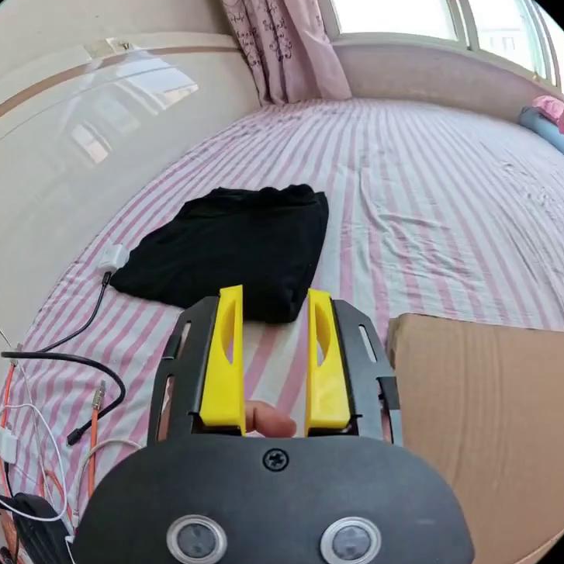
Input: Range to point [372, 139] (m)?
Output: approx. 0.618 m
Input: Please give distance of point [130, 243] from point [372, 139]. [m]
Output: approx. 0.814 m
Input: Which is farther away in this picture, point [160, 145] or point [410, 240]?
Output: point [160, 145]
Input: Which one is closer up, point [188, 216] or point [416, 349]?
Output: point [416, 349]
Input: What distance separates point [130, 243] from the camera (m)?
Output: approx. 0.485 m
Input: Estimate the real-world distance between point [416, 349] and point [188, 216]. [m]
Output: approx. 0.519 m
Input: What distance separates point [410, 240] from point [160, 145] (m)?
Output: approx. 0.969 m
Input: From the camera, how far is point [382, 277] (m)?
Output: approx. 0.305 m
